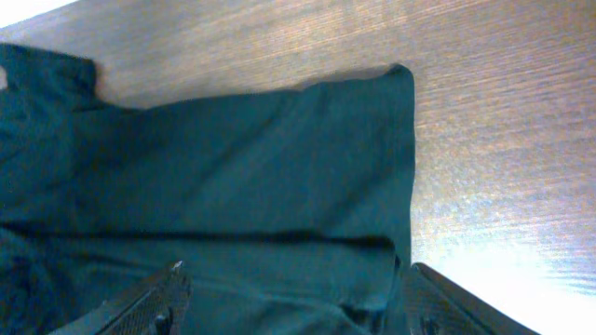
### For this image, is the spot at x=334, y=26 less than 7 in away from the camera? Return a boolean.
false

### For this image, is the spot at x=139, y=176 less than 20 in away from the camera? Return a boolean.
true

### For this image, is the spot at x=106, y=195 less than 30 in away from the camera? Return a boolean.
true

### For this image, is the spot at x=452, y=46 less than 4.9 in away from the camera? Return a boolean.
false

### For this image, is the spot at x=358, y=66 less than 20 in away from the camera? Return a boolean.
true

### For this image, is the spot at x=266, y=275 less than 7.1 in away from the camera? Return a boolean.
false

